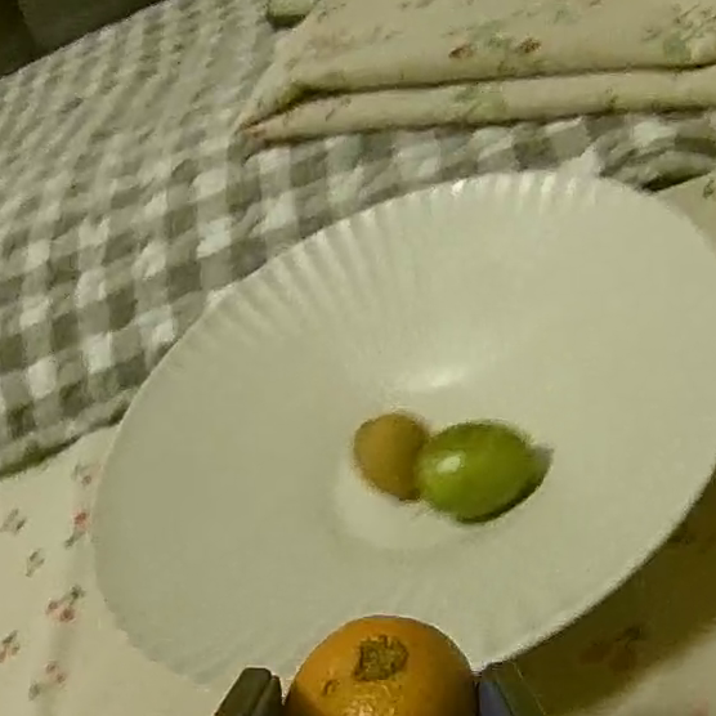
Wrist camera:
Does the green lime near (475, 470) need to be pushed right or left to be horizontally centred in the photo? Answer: Left
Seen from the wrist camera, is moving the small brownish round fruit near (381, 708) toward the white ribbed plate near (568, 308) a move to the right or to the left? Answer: Right
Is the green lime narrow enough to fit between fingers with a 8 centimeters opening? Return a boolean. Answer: True
